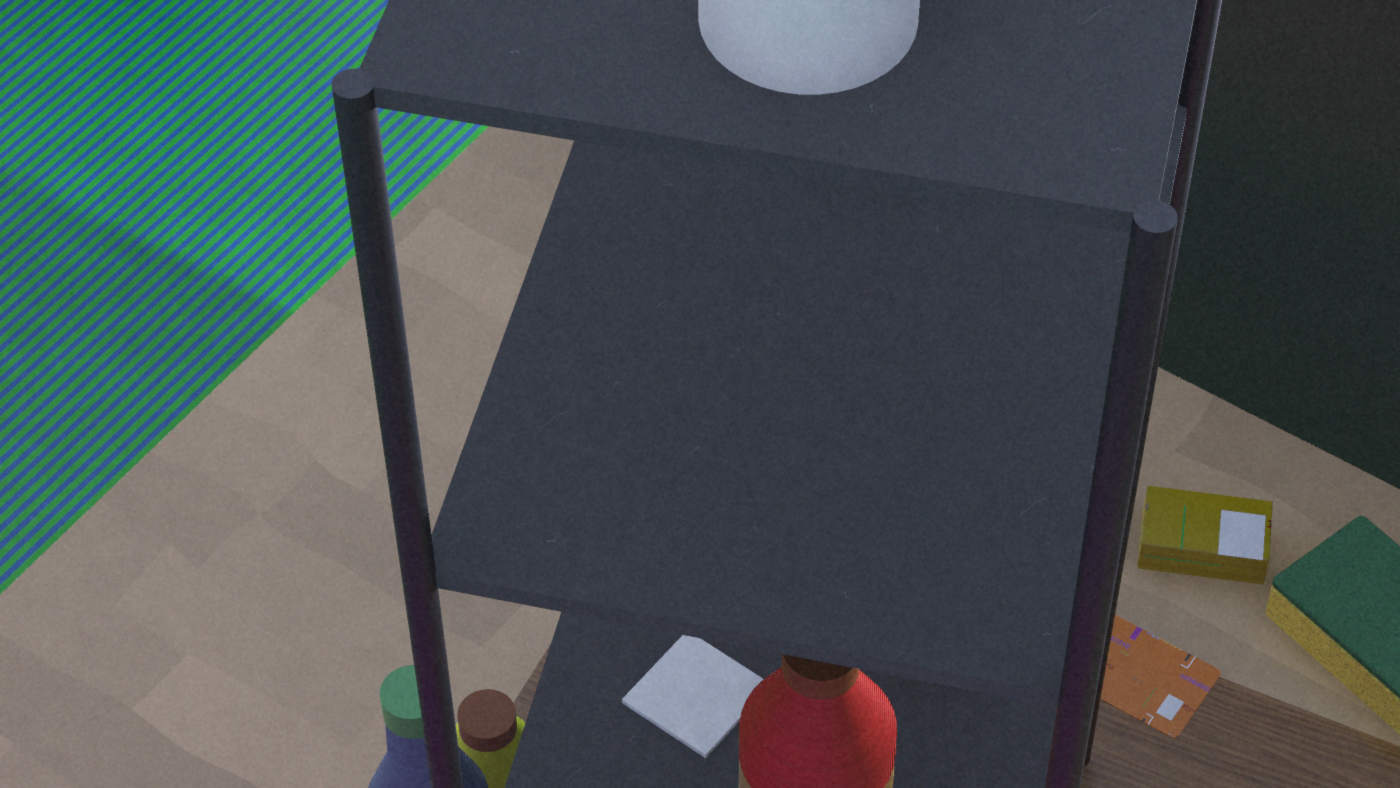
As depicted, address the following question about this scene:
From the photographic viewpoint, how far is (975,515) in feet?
3.66

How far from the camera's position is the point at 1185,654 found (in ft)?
5.54

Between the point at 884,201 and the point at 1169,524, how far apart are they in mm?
557

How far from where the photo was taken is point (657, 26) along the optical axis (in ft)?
3.03

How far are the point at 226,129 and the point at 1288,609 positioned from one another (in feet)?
4.83

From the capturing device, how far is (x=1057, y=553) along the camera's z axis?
110.6 centimetres

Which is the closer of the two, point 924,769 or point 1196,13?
point 1196,13

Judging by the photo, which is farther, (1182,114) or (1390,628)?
(1390,628)

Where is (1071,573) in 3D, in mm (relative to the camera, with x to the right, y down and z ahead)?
(135, 65, 1100)

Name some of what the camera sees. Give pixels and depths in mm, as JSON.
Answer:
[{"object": "tile", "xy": [693, 694], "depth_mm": 1363}, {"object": "box", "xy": [1205, 534], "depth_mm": 1712}]

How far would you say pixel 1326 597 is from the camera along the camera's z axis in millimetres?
1672

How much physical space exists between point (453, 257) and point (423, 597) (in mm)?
795

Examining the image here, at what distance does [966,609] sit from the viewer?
42.91 inches

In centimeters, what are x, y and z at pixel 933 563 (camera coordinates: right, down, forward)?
(8.5, 6.2, 110.3)

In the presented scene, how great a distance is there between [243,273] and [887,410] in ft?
5.53

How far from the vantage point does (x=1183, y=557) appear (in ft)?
5.62

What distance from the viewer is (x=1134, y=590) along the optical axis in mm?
1718
